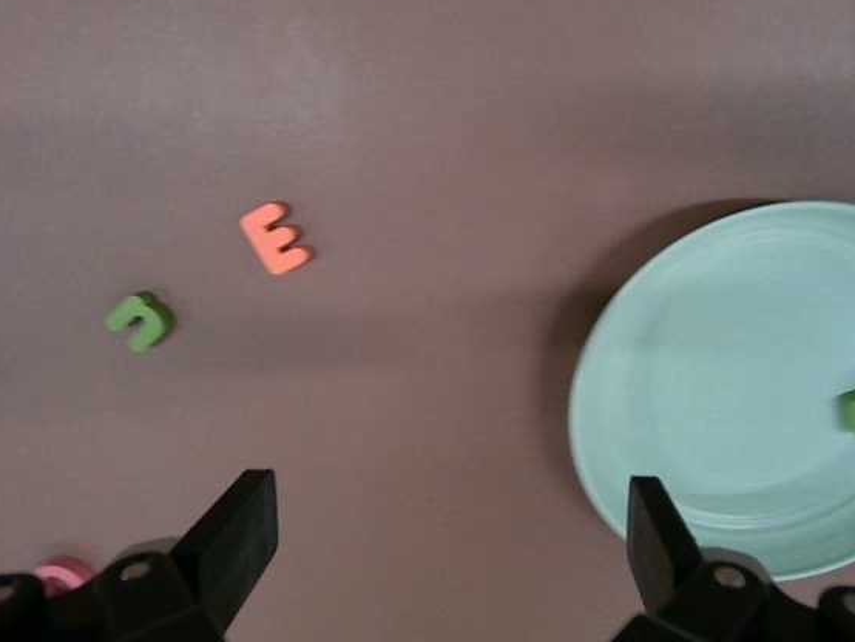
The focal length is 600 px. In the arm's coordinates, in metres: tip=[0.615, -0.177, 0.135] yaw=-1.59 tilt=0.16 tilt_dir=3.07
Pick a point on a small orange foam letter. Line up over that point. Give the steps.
Small orange foam letter: at (272, 239)
Spot straight below the gripper: (472, 333)
Error right in the picture: about -0.093 m
Error up in the picture: about 0.051 m
Picture right, in the arm's axes = (cos(yaw), sin(yaw)) = (cos(-1.59), sin(-1.59)) = (-0.019, -1.000)
Picture up, in the arm's axes = (-sin(yaw), cos(yaw)) = (1.000, -0.019)
Move = error right * picture right + error up * picture up = -0.093 * (-0.019, -1.000) + 0.051 * (1.000, -0.019) = (0.053, 0.092) m
New position = tip + move = (0.615, -0.177) + (0.053, 0.092) = (0.668, -0.085) m
Distance to move = sqrt(0.053^2 + 0.092^2) = 0.106 m
Lined up already (within 0.02 m)? 0.106 >= 0.02, so no
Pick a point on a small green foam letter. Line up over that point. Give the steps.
Small green foam letter: at (141, 306)
Spot straight below the gripper: (472, 333)
Error right in the picture: about -0.161 m
Error up in the picture: about 0.019 m
Picture right, in the arm's axes = (cos(yaw), sin(yaw)) = (cos(-1.59), sin(-1.59)) = (-0.019, -1.000)
Picture up, in the arm's axes = (-sin(yaw), cos(yaw)) = (1.000, -0.019)
Move = error right * picture right + error up * picture up = -0.161 * (-0.019, -1.000) + 0.019 * (1.000, -0.019) = (0.022, 0.161) m
New position = tip + move = (0.615, -0.177) + (0.022, 0.161) = (0.637, -0.016) m
Distance to move = sqrt(0.022^2 + 0.161^2) = 0.162 m
Lined up already (within 0.02 m)? 0.162 >= 0.02, so no
